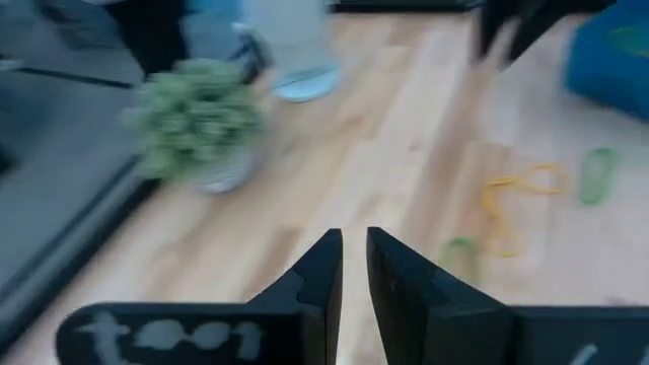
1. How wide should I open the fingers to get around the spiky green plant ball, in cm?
11.9 centimetres.
